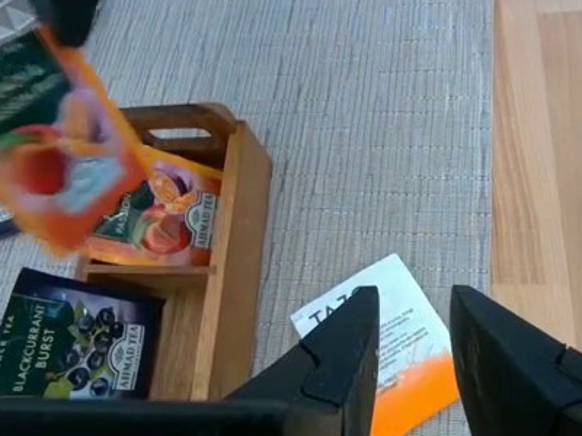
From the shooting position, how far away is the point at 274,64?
1.079 ft

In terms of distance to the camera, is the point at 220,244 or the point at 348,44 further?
the point at 348,44

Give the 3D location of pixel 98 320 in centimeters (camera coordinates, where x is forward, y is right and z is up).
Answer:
(24.2, -9.2, -5.0)

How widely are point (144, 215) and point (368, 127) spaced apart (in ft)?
0.462

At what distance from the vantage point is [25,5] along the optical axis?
1.121ft

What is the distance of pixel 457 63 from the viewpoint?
11.56 inches

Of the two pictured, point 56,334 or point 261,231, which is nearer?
point 56,334

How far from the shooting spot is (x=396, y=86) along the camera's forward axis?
298 millimetres

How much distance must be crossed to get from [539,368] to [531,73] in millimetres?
270

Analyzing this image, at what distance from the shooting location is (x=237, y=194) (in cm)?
25.0

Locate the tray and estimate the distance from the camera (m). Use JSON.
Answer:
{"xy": [240, 236], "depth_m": 0.249}

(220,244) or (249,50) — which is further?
(249,50)

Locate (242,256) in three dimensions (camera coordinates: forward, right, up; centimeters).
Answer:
(25.1, -2.4, -2.0)

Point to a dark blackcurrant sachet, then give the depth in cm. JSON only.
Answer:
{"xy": [70, 339], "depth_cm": 22.9}

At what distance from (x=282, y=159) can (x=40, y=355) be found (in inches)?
6.43

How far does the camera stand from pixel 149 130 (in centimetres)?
27.2

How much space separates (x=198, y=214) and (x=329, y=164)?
0.276ft

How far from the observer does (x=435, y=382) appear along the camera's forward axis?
8.88 inches

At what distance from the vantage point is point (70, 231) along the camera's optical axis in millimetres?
231
